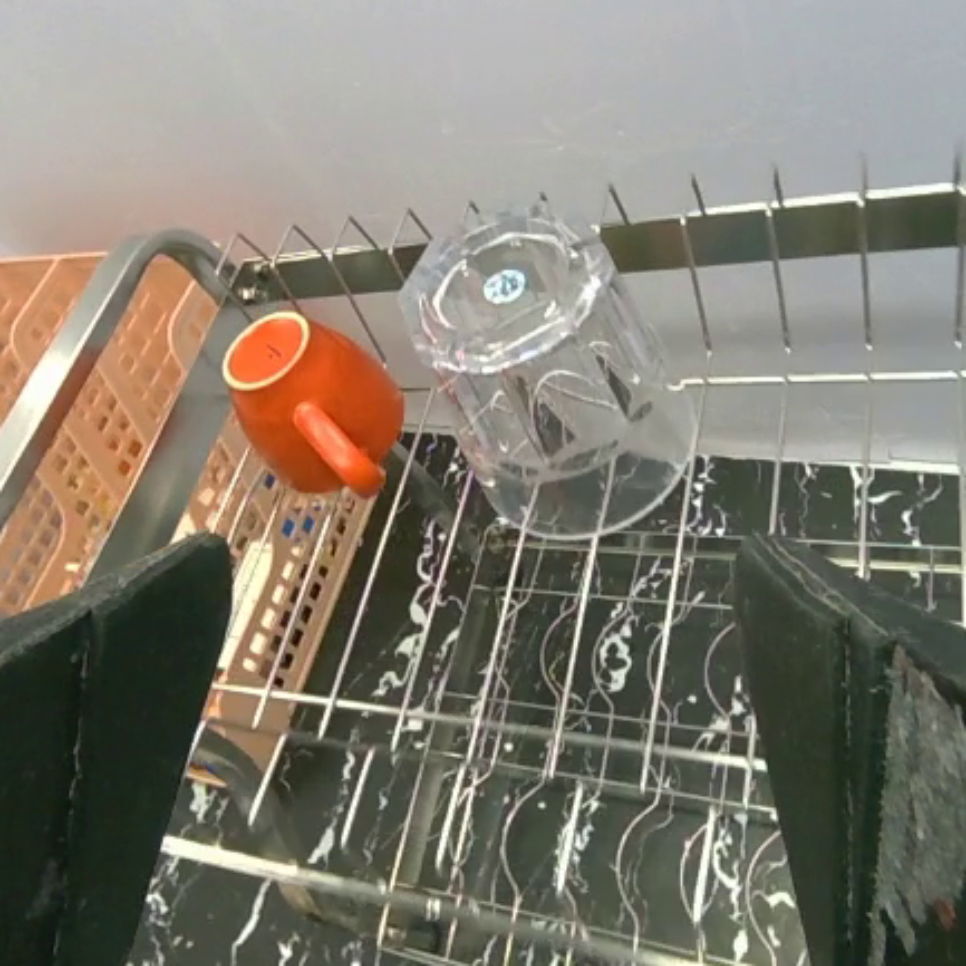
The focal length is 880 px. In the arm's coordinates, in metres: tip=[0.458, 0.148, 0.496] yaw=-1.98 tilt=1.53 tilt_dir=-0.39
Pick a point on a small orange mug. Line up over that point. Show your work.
Small orange mug: at (317, 407)
Going straight down, the gripper lands at: (798, 934)
Error right in the picture ≈ -0.110 m
Error up in the picture ≈ 0.136 m
Picture right, in the arm's axes = (cos(yaw), sin(yaw)) = (cos(-1.98), sin(-1.98)) = (-0.398, -0.917)
Picture up, in the arm's axes = (-sin(yaw), cos(yaw)) = (0.917, -0.398)
Move = error right × picture right + error up × picture up = -0.110 × (-0.398, -0.917) + 0.136 × (0.917, -0.398) = (0.168, 0.047) m
Target = tip + move = (0.458, 0.148) + (0.168, 0.047) = (0.626, 0.195) m
Distance to move = √(0.168² + 0.047²) = 0.174 m
Lined up before moving (within 0.02 m)? 0.174 ≥ 0.02, so no
